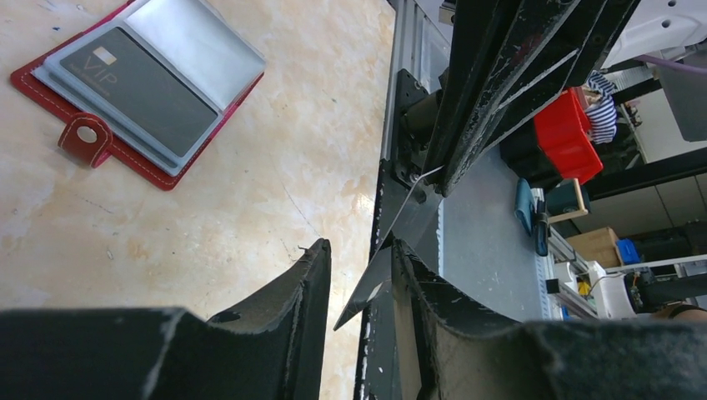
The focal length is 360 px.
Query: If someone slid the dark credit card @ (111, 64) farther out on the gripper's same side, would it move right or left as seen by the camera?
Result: left
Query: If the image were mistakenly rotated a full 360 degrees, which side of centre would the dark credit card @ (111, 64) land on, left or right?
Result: left
